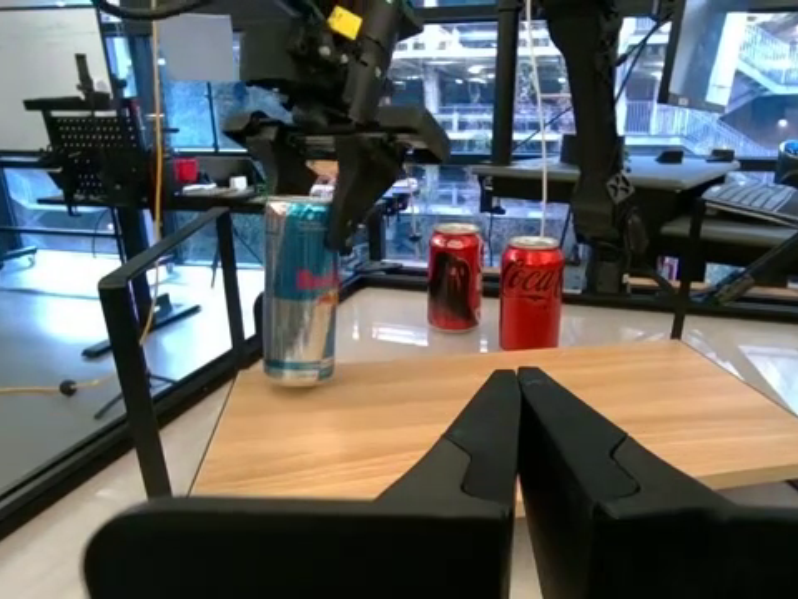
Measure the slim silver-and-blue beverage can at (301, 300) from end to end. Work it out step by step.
Physical size ≈ 13.5 cm
Edge pixels: (301, 197), (301, 385)
Size in pixels = 385 - 197 = 188 px
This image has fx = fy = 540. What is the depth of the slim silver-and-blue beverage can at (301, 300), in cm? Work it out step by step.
Depth = focal length * physical size / size in pixels = 540 * 13.5 / 188 = 38.8 cm
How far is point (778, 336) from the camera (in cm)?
64.0
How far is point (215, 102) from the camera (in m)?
3.447
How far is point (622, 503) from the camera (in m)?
0.057
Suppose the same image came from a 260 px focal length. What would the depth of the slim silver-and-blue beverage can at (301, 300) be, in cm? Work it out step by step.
Depth = focal length * physical size / size in pixels = 260 * 13.5 / 188 = 18.7 cm
